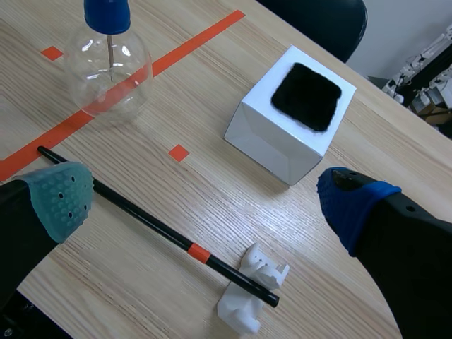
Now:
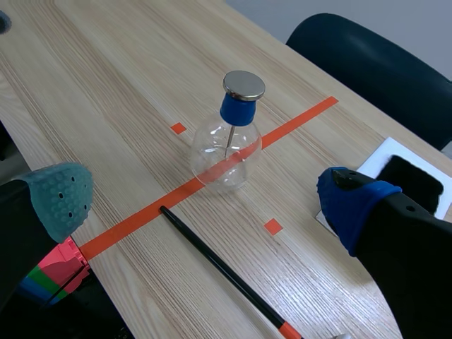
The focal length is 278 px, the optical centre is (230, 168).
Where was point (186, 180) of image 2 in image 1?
[70, 114]
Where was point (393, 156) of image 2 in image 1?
[295, 64]
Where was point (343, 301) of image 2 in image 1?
[255, 215]
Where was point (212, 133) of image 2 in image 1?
[84, 49]
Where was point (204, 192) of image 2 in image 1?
[94, 125]
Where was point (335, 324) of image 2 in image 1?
[248, 237]
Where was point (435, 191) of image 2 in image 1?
[334, 95]
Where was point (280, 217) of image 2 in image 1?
[185, 142]
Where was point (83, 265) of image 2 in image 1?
out of view
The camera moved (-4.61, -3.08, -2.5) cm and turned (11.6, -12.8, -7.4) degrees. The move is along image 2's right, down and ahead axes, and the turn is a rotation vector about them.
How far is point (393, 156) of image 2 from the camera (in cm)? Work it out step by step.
Match in image 1: (295, 64)
Lens distortion: small
With the camera's turn undone = (295, 64) rotated by (-11.6, 12.8, 7.4) degrees = (370, 132)
Shift in y = 132 - 156 = -24 px
Pixels from centre = 132 - 168 = -36 px
Depth = (focal length · move down - pixels from centre · move ahead) / shift = (278 · (-3.08) - (-36) · (-2.5)) / (-24) = (-856.24 - 90) / (-24) = -946.24 / (-24) = 39.4 cm
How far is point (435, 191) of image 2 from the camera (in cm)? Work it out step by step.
Match in image 1: (334, 95)
Lens distortion: small
With the camera's turn undone = (334, 95) rotated by (-11.6, 12.8, 7.4) degrees = (414, 167)
Shift in y = 167 - 191 = -24 px
Pixels from centre = 167 - 168 = -1 px
Depth = (focal length · move down - pixels from centre · move ahead) / shift = (278 · (-3.08) - (-1) · (-2.5)) / (-24) = (-856.24 - 2.5) / (-24) = -858.74 / (-24) = 35.8 cm
